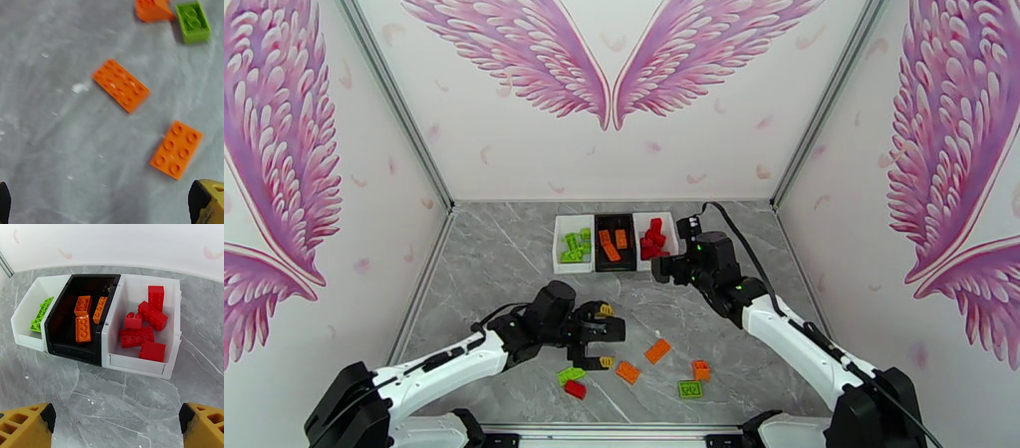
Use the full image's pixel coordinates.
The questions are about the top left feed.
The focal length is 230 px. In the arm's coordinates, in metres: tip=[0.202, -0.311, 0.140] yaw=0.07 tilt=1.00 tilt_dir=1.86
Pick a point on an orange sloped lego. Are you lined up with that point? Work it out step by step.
Orange sloped lego: pixel (153, 6)
Spot straight below the gripper: (145, 192)
Offset right in the image: about 0.030 m
Offset up in the image: about 0.201 m
Image right, in the arm's axes = (cos(yaw), sin(yaw)) = (cos(0.07), sin(0.07)) = (0.998, 0.070)
Image up, in the arm's axes = (-sin(yaw), cos(yaw)) = (-0.070, 0.998)
Move = offset right * image right + offset up * image up = 0.030 * (0.998, 0.070) + 0.201 * (-0.070, 0.998) = (0.016, 0.203) m
New position = tip + move = (0.202, -0.311) + (0.016, 0.203) = (0.218, -0.108) m
Length of the move = sqrt(0.016^2 + 0.203^2) = 0.204 m
Lined up (within 0.02 m)? 0.204 >= 0.02, so no
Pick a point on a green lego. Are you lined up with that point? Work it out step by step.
Green lego: pixel (193, 22)
Spot straight below the gripper: (145, 192)
Offset right in the image: about 0.073 m
Offset up in the image: about 0.175 m
Image right, in the arm's axes = (cos(yaw), sin(yaw)) = (cos(0.07), sin(0.07)) = (0.998, 0.070)
Image up, in the arm's axes = (-sin(yaw), cos(yaw)) = (-0.070, 0.998)
Move = offset right * image right + offset up * image up = 0.073 * (0.998, 0.070) + 0.175 * (-0.070, 0.998) = (0.061, 0.180) m
New position = tip + move = (0.202, -0.311) + (0.061, 0.180) = (0.263, -0.131) m
Length of the move = sqrt(0.061^2 + 0.180^2) = 0.190 m
Lined up (within 0.02 m)? 0.190 >= 0.02, so no
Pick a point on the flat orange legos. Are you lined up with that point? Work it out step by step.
Flat orange legos: pixel (121, 86)
Spot straight below the gripper: (145, 192)
Offset right in the image: about -0.018 m
Offset up in the image: about 0.112 m
Image right, in the arm's axes = (cos(yaw), sin(yaw)) = (cos(0.07), sin(0.07)) = (0.998, 0.070)
Image up, in the arm's axes = (-sin(yaw), cos(yaw)) = (-0.070, 0.998)
Move = offset right * image right + offset up * image up = -0.018 * (0.998, 0.070) + 0.112 * (-0.070, 0.998) = (-0.026, 0.111) m
New position = tip + move = (0.202, -0.311) + (-0.026, 0.111) = (0.176, -0.200) m
Length of the move = sqrt((-0.026)^2 + 0.111^2) = 0.114 m
Lined up (within 0.02 m)? 0.114 >= 0.02, so no
